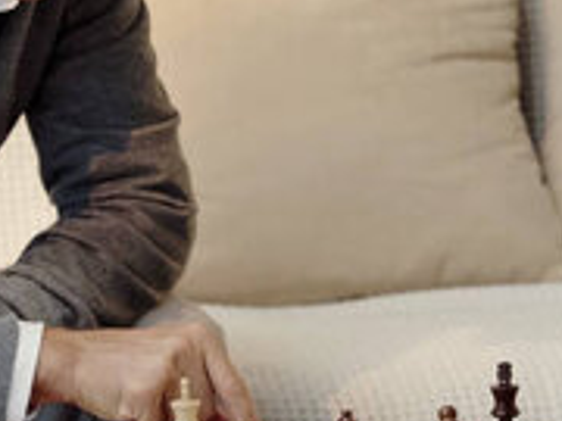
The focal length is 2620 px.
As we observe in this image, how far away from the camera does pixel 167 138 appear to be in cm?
236

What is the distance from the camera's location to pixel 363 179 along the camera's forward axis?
106 inches

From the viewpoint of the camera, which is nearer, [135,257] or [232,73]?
[135,257]

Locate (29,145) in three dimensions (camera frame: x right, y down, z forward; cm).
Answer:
(-27, -7, 281)

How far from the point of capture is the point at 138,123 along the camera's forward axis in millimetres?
2351

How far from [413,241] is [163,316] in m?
0.45

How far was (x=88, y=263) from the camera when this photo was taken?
2248mm

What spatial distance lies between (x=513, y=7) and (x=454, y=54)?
0.10 meters

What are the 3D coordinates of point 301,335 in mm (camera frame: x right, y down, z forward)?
(19, 119, 2495)

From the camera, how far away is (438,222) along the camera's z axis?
2.69m

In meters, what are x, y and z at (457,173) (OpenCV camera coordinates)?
(0.18, -0.04, 2.71)

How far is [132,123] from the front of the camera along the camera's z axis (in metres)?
2.35

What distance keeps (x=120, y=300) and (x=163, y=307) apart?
65 mm

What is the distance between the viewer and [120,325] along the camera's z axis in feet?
7.49

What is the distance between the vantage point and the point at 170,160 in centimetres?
236

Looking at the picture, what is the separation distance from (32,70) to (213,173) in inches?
16.1

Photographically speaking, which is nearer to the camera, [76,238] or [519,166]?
[76,238]

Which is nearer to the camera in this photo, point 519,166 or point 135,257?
point 135,257

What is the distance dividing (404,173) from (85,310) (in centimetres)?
59

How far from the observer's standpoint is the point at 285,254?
265 centimetres

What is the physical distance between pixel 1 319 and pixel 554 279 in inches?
35.2
